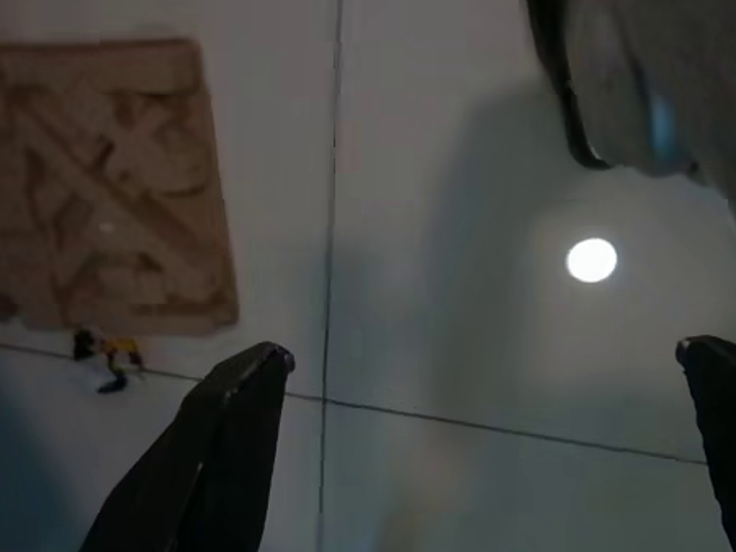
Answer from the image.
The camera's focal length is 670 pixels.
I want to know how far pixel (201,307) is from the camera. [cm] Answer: 73.4 centimeters.
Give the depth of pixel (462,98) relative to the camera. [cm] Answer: 60.3 centimeters.
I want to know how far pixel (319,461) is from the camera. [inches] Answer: 31.9 inches.
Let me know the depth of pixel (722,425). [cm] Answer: 9.5 centimeters.
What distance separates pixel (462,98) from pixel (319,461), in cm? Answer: 46.0 centimeters.
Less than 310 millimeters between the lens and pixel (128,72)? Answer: No.
